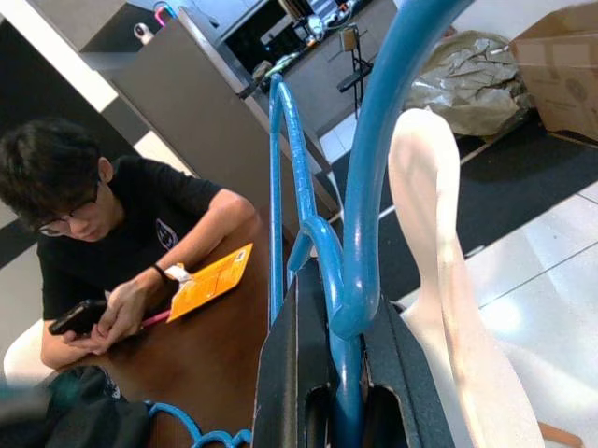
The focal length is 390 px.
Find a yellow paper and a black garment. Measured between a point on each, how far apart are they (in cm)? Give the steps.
Yellow paper: pixel (210, 282), depth ≈ 58.9 cm
Black garment: pixel (164, 201), depth ≈ 87.6 cm
Difference in the image plane ≈ 21.5 cm
Depth difference = 87.6 - 58.9 = 28.7 cm
Total distance = √(difference in the image plane² + depth difference²) = √(21.5² + 28.7²) = 35.9 cm
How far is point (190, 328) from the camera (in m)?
0.528
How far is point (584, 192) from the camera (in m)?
1.204
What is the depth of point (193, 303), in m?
0.563
